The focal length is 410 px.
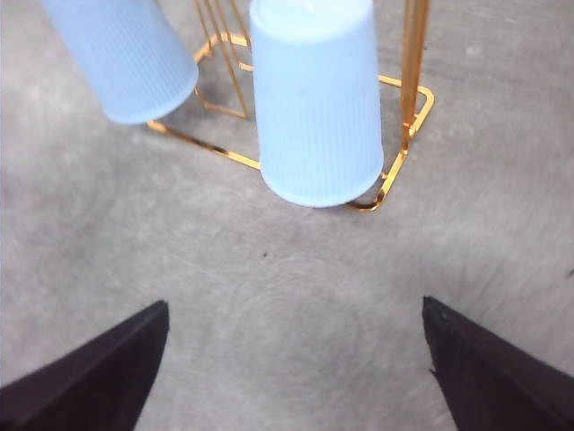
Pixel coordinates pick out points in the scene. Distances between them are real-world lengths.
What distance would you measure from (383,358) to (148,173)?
23.6 centimetres

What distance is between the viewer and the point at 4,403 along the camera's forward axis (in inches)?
2.82

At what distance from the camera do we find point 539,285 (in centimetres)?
24.9

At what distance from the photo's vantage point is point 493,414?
88 millimetres

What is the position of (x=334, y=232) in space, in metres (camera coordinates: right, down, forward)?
(0.034, 0.012, 0.291)

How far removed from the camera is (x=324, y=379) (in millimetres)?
242

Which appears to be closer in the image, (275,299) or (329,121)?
(329,121)

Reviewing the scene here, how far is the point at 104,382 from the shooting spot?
9.0 centimetres

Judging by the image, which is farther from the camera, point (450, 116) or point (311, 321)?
point (450, 116)

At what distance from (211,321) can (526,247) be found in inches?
8.32

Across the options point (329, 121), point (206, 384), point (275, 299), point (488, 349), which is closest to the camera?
point (488, 349)

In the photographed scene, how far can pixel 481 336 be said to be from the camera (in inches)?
3.89

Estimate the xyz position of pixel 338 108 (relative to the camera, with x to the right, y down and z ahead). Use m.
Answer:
(0.026, -0.053, 0.203)

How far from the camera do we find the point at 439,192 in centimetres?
29.3

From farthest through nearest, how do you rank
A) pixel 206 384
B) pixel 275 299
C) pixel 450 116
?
pixel 450 116 > pixel 275 299 > pixel 206 384

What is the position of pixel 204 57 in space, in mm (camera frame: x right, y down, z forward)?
(-83, -159, 413)

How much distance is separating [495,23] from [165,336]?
0.394 metres

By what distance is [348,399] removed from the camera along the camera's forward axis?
235 mm

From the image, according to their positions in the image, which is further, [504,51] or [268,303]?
[504,51]

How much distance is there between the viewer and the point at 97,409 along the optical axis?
88mm

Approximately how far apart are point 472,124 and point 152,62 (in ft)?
0.799

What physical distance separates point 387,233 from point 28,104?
0.383m

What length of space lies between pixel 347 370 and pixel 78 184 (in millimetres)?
270
